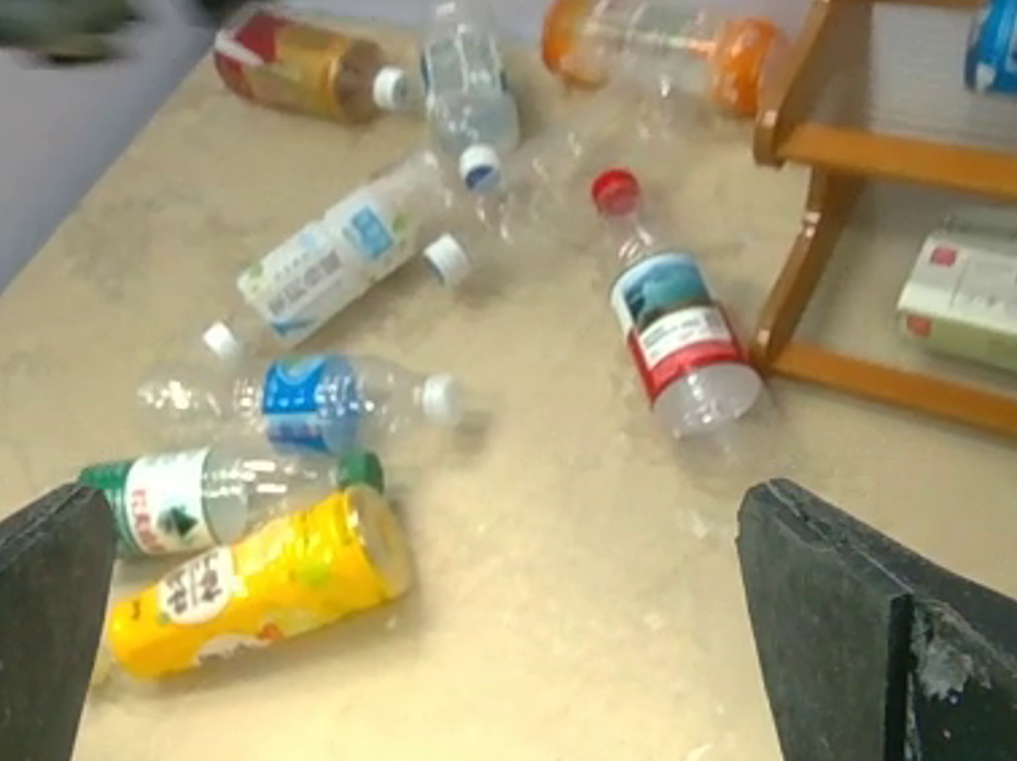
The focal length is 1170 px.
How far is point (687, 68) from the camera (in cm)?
80.6
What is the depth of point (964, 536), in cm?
60.4
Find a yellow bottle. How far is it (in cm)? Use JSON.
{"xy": [324, 563], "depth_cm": 64.1}
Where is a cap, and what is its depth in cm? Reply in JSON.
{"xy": [450, 259], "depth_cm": 77.1}
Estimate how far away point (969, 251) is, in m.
0.641
